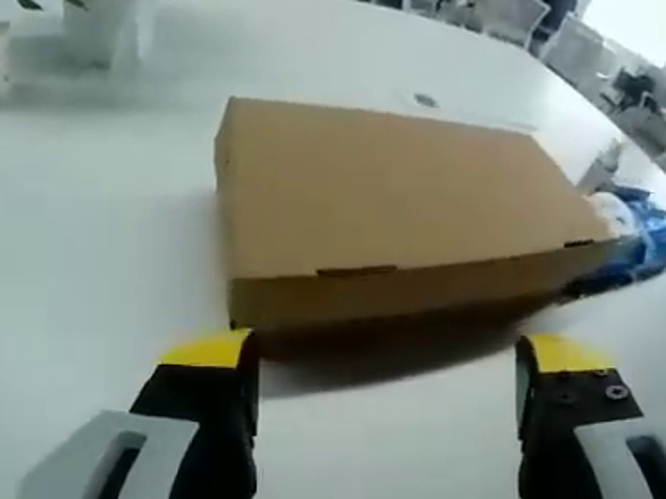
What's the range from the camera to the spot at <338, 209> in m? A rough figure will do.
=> about 0.21m
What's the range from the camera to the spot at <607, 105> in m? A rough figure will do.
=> about 3.30m
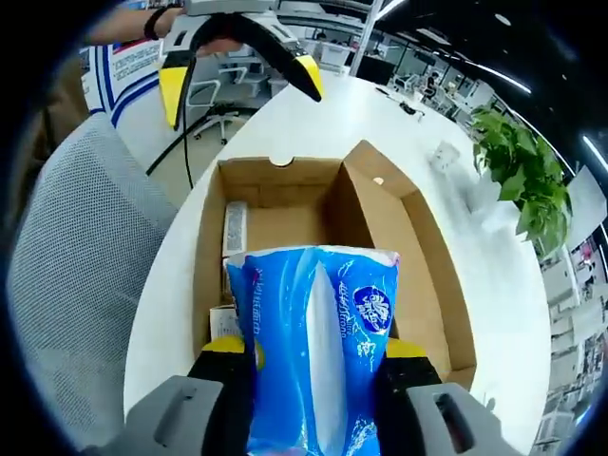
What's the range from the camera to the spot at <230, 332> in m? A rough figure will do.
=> about 0.14m
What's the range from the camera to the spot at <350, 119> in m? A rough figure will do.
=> about 0.51m
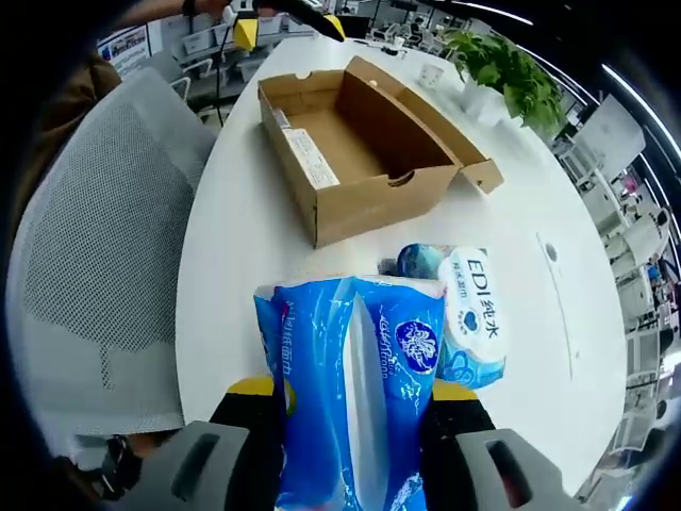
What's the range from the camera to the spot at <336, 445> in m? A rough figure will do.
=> about 0.06m
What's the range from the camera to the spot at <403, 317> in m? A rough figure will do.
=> about 0.09m
